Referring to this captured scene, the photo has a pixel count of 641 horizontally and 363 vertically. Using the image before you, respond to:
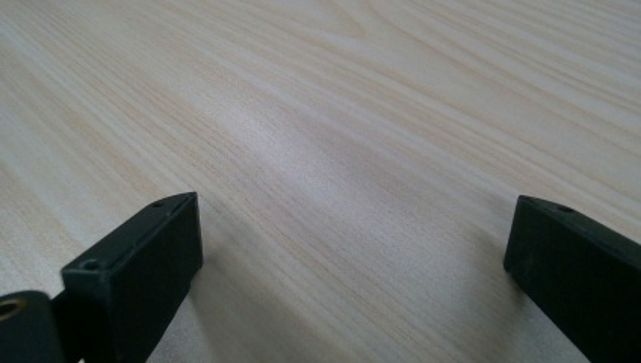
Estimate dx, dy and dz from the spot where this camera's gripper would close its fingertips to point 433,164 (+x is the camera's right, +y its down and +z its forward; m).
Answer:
(0.030, -0.013, 0.001)

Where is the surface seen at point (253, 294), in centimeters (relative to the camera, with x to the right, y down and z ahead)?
(-1.9, 3.2, 9.4)

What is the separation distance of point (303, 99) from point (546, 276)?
95 mm

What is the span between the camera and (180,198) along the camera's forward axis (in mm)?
74

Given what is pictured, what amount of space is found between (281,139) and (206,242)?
0.143 feet

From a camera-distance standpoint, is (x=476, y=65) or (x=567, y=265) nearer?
(x=567, y=265)

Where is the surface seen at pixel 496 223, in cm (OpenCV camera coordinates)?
(5.6, 1.3, 10.4)

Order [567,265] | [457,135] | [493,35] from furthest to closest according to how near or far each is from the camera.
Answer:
[493,35]
[457,135]
[567,265]

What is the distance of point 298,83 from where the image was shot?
0.13 metres

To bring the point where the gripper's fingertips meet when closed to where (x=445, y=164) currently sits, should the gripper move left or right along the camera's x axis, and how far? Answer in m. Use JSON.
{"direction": "right", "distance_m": 0.035}

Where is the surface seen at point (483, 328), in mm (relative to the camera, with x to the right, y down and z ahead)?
(45, 41, 90)

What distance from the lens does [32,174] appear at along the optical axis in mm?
112

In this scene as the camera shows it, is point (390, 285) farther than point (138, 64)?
No

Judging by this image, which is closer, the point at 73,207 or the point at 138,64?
the point at 73,207

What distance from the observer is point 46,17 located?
150mm

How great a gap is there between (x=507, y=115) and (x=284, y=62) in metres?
0.09

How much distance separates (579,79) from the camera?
13.2 cm

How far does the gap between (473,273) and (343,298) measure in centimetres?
3.9

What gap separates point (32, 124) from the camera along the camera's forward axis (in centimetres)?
12.2

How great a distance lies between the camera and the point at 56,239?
0.10m

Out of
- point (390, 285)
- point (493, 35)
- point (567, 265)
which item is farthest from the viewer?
point (493, 35)

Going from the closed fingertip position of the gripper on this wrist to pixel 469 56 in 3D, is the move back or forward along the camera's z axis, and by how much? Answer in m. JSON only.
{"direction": "forward", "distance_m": 0.026}

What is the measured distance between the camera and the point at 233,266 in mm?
98

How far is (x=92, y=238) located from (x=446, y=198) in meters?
0.11

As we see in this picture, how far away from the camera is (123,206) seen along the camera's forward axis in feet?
0.35

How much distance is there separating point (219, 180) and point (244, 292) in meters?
0.04

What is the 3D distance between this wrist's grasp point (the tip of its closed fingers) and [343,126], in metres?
0.03
